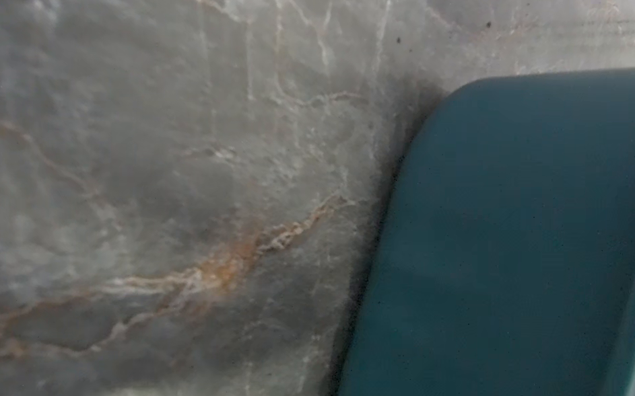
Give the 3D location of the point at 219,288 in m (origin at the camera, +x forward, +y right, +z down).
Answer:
(0.093, -0.021, 0.018)

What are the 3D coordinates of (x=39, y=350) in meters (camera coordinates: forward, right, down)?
(0.067, -0.044, 0.023)

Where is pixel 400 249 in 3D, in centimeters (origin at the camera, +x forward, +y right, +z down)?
(12.3, 2.2, 1.4)

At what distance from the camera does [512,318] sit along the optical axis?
3.81 inches

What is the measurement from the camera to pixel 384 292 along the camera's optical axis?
0.405ft

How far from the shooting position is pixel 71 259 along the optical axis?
0.07 metres

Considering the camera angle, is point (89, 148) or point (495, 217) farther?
point (495, 217)

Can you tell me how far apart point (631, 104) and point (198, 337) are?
9.7 cm

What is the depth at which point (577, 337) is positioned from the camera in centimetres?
8.7

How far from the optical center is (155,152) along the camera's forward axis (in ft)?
0.25

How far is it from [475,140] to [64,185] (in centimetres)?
9.2

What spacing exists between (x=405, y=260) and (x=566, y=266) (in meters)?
0.04

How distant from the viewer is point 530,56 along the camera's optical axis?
19.8 cm

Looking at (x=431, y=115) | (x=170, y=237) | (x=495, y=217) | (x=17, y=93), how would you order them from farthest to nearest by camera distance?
(x=431, y=115) → (x=495, y=217) → (x=170, y=237) → (x=17, y=93)

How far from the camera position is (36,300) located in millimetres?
66

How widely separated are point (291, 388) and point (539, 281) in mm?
65

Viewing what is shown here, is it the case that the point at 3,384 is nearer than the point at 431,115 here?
Yes

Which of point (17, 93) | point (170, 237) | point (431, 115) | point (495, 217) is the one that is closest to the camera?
point (17, 93)

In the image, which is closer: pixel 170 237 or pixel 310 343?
pixel 170 237

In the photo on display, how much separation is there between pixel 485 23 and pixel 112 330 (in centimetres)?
14.6

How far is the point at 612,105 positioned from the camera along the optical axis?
0.323 feet

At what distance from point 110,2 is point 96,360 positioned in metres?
0.05

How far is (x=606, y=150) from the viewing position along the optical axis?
94 mm
